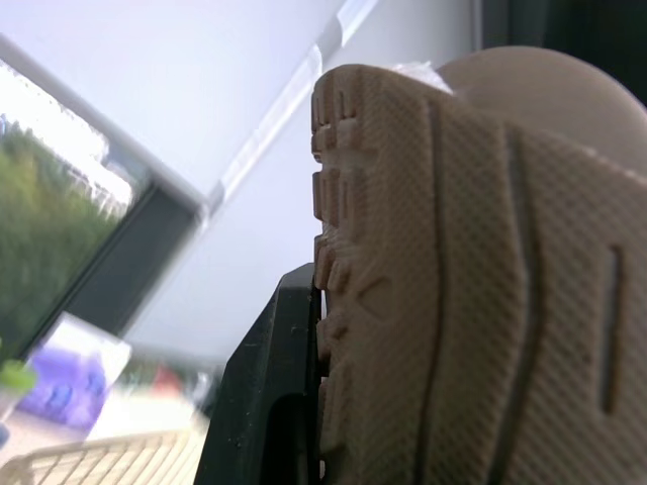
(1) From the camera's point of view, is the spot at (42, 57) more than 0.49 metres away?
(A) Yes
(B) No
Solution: (A) Yes
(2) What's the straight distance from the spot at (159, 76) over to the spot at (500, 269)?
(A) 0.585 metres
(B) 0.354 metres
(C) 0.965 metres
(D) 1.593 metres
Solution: (C) 0.965 metres
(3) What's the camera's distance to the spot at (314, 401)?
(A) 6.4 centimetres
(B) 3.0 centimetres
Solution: (A) 6.4 centimetres
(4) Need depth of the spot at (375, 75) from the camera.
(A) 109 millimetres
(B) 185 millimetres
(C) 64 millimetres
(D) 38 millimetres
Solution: (C) 64 millimetres
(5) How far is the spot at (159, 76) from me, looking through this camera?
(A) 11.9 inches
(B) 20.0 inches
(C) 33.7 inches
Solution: (C) 33.7 inches
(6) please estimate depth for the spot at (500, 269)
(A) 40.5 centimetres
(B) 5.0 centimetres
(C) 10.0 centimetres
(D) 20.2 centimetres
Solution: (B) 5.0 centimetres
